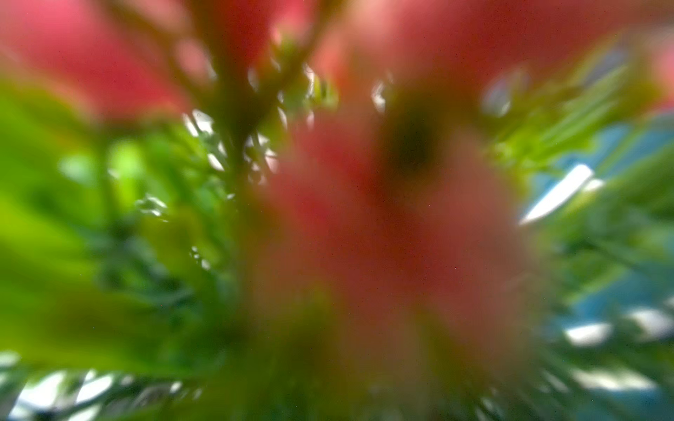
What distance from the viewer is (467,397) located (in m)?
0.07

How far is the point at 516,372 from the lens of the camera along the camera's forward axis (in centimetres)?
6.8

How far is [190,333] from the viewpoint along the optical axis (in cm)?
7.0

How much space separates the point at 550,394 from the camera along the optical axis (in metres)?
0.07

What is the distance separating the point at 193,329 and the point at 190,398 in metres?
0.02

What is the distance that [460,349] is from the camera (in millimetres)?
69

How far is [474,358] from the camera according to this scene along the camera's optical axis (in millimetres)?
68

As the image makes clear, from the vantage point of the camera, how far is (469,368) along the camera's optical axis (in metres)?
0.07

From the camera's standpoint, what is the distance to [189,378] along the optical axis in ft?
0.21

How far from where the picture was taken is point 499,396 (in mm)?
66

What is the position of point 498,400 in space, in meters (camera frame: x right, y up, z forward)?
(0.047, -0.052, 0.067)

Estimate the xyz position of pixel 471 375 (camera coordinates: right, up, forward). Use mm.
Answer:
(39, -46, 67)

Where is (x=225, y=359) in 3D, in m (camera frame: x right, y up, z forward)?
(-0.030, -0.040, 0.065)
